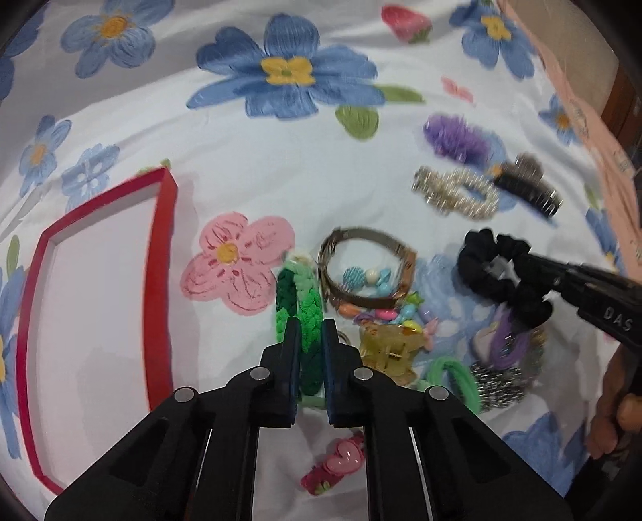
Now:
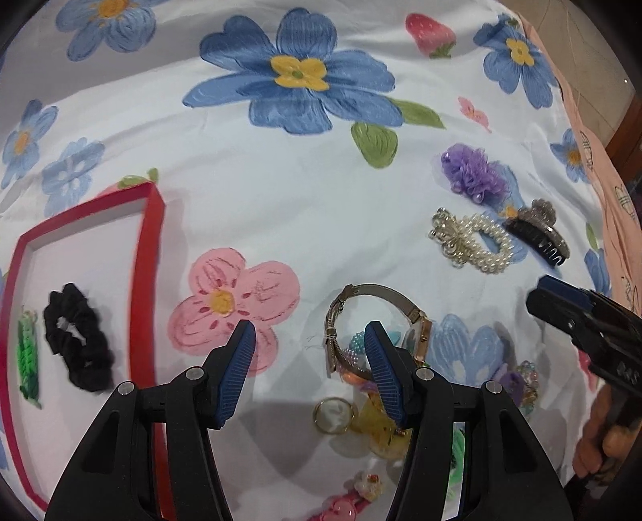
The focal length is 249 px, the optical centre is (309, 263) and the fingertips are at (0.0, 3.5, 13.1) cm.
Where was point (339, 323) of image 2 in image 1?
[331, 262]
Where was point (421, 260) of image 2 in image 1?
[406, 208]
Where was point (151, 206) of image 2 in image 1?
[164, 189]
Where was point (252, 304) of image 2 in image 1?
[253, 251]
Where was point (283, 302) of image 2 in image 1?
[280, 247]
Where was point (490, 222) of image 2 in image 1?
[473, 177]
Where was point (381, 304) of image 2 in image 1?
[371, 245]
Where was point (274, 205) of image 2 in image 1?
[270, 175]
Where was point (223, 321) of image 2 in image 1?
[229, 269]
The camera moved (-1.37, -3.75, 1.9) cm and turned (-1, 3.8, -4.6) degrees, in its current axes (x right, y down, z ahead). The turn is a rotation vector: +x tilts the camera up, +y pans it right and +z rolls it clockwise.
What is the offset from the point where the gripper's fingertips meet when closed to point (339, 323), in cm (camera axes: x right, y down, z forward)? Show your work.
Match in image 1: (331, 262)
Lens distortion: small
Without the rotation = (331, 262) rotated by (1, -3.8, 4.6) degrees = (315, 259)
Shift in y = 259 − 323 = -64 px
Pixels from centre = 259 − 263 = -4 px
Depth = (focal length × move down − pixels from centre × move ahead) / shift = (249 × (-3.75) − (-4) × 1.9) / (-64) = (-933.75 − (-7.6)) / (-64) = -926.15 / (-64) = 14.5 cm
Right of the camera = (x − centre x) × depth / focal length = (339 − 309) × 14.5 / 249 = 1.7 cm
Down from the camera = (y − centre y) × depth / focal length = (323 − 263) × 14.5 / 249 = 3.5 cm
Offset = (right, down, depth) − fingertips = (1.7, 3.5, 14.5) − (0.0, 3.5, 13.1) = (1.7, 0.0, 1.4) cm
Is that point where the fingertips would close? maybe
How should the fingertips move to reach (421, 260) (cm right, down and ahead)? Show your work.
Match in image 1: (406, 208)
Lens distortion: too large to triangulate
Depth ≈ 16.4 cm
Right of the camera ≈ 8.0 cm
Down from the camera ≈ -0.2 cm
Offset = (right, down, depth) − fingertips = (8.0, -0.2, 16.4) − (0.0, 3.5, 13.1) = (8.0, -3.7, 3.3) cm
Is that point where the fingertips would close? no
